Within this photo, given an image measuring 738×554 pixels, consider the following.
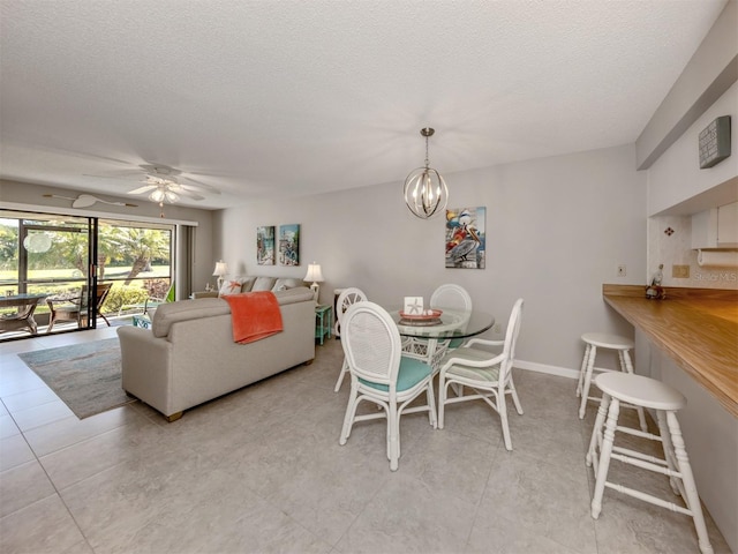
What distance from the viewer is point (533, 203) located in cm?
326

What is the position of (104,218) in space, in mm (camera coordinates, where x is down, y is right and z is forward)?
(-1011, -4594, 5242)

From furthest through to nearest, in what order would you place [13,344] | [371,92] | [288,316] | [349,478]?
1. [13,344]
2. [288,316]
3. [371,92]
4. [349,478]

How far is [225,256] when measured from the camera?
21.6 feet

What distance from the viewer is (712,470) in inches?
56.6

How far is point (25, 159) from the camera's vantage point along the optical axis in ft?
11.2

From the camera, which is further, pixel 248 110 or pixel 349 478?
pixel 248 110

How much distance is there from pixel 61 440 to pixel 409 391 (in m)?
2.39

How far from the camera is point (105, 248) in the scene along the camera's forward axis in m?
5.48

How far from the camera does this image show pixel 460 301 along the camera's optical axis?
3.17m

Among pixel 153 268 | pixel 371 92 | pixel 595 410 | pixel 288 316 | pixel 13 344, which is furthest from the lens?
pixel 153 268

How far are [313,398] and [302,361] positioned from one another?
2.57 feet

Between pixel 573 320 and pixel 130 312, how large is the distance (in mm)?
7646

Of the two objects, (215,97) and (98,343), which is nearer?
(215,97)

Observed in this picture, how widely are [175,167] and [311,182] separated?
66.3 inches

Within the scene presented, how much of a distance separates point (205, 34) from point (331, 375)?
2.86 m

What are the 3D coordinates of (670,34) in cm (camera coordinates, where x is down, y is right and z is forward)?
(-120, 149, 149)

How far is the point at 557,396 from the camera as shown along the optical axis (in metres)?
2.69

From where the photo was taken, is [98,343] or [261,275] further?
[261,275]

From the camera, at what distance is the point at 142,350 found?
2426 millimetres

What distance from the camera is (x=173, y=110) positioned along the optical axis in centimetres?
231

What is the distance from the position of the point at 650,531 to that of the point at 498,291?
7.64 ft

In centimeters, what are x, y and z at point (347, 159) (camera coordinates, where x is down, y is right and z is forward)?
(-132, -24, 339)
